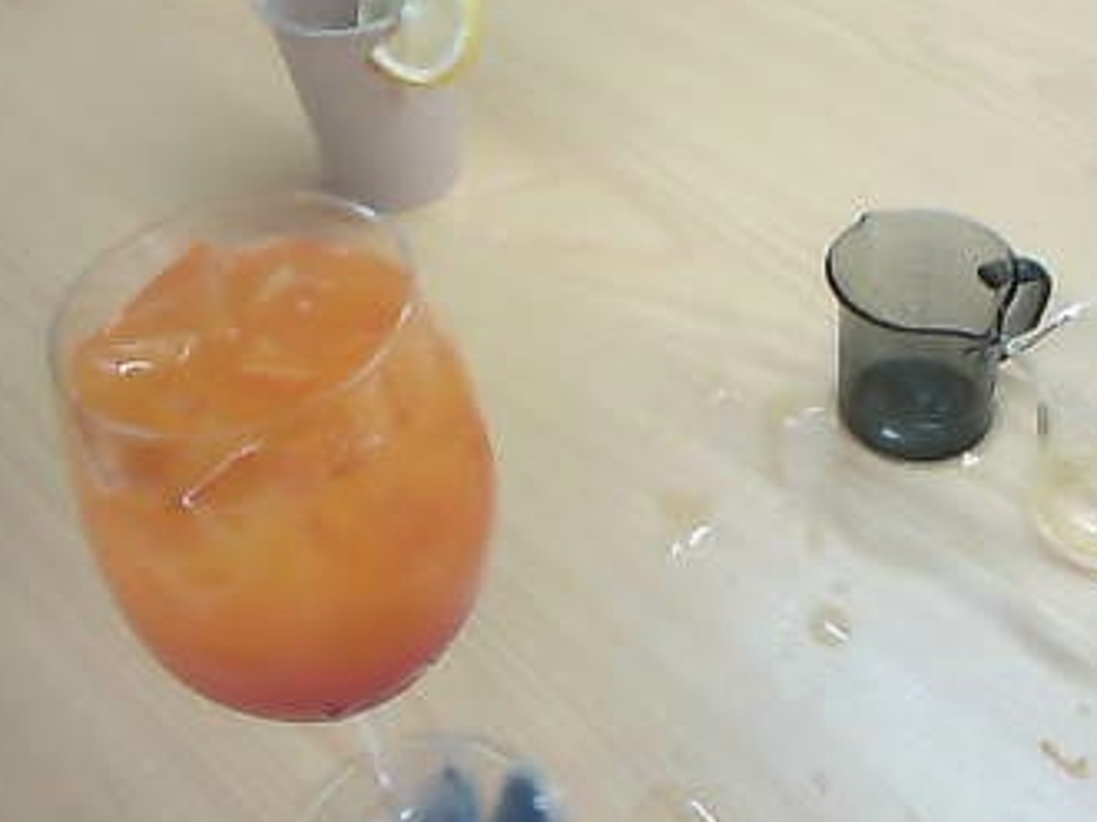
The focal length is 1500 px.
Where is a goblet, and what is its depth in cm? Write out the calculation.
Pixel: (286, 488)
Endpoints: (144, 639), (490, 466)
Apparent size = sqrt((490 - 144)^2 + (639 - 466)^2) = 387 px
Actual size: about 6.9 cm
Depth = focal length * actual size / apparent size = 1500 * 6.9 / 387 = 26.7 cm
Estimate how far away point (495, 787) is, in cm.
40.9
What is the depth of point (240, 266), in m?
0.281
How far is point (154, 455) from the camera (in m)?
0.248
